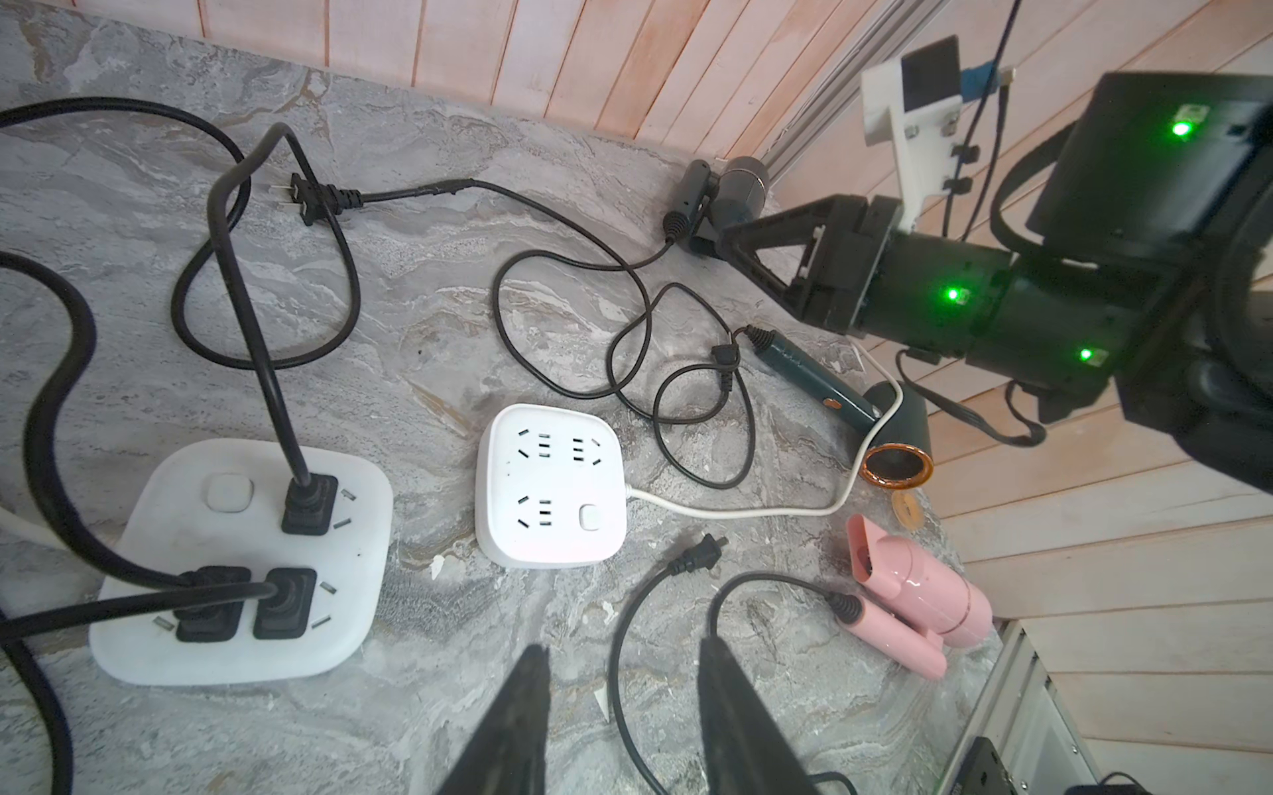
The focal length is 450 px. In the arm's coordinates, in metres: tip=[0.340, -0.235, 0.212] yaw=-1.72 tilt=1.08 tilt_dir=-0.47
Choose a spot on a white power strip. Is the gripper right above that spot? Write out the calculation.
White power strip: pixel (550, 456)
Where the gripper would land: (441, 674)
Error right in the picture ≈ 0.039 m
Error up in the picture ≈ 0.116 m
Picture right, in the arm's axes = (cos(yaw), sin(yaw)) = (cos(-1.72), sin(-1.72)) = (-0.149, -0.989)
Picture up, in the arm's axes = (-sin(yaw), cos(yaw)) = (0.989, -0.149)
Move = error right * picture right + error up * picture up = 0.039 * (-0.149, -0.989) + 0.116 * (0.989, -0.149) = (0.109, -0.056) m
Goal = tip + move = (0.340, -0.235) + (0.109, -0.056) = (0.449, -0.291) m
Distance to move = sqrt(0.109^2 + (-0.056)^2) = 0.123 m
Lined up (within 0.02 m)? 0.123 >= 0.02, so no
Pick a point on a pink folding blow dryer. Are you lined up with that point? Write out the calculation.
Pink folding blow dryer: pixel (935, 600)
Where the gripper would land: (441, 674)
Error right in the picture ≈ 0.421 m
Error up in the picture ≈ 0.059 m
Picture right, in the arm's axes = (cos(yaw), sin(yaw)) = (cos(-1.72), sin(-1.72)) = (-0.149, -0.989)
Picture up, in the arm's axes = (-sin(yaw), cos(yaw)) = (0.989, -0.149)
Move = error right * picture right + error up * picture up = 0.421 * (-0.149, -0.989) + 0.059 * (0.989, -0.149) = (-0.004, -0.425) m
Goal = tip + move = (0.340, -0.235) + (-0.004, -0.425) = (0.336, -0.660) m
Distance to move = sqrt((-0.004)^2 + (-0.425)^2) = 0.425 m
Lined up (within 0.02 m)? 0.425 >= 0.02, so no
